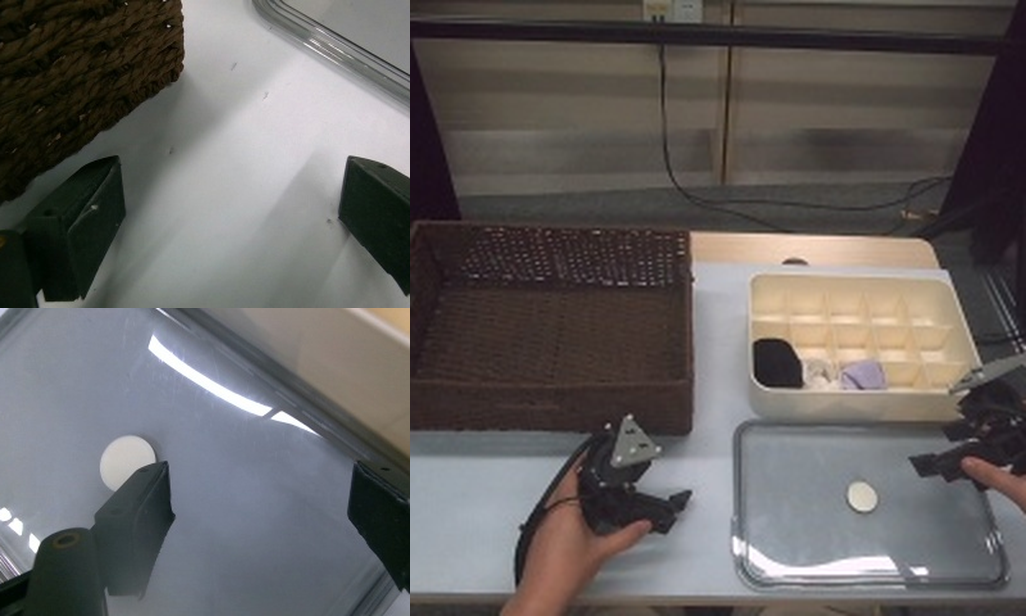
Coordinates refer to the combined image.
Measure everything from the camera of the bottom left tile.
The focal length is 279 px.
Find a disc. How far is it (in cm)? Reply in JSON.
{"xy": [125, 461], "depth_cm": 16.7}
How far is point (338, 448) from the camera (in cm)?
15.7
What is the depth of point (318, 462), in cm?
15.7
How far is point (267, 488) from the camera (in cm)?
15.8
